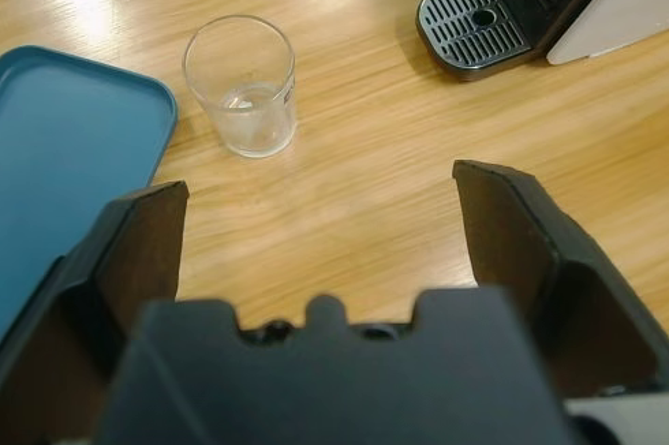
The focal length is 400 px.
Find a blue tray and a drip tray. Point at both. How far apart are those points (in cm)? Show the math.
Blue tray: pixel (58, 133), depth ≈ 33.7 cm
Drip tray: pixel (467, 29), depth ≈ 33.5 cm
Offset across the image ≈ 35.1 cm
Depth offset = 33.7 - 33.5 = 0.2 cm
Total distance = √(offset across the image² + depth offset²) = √(35.1² + 0.2²) = 35.1 cm
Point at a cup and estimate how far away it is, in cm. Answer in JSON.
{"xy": [238, 63], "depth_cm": 33.3}
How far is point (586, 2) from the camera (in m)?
0.281
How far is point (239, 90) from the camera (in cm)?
35.0
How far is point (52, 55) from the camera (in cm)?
34.8
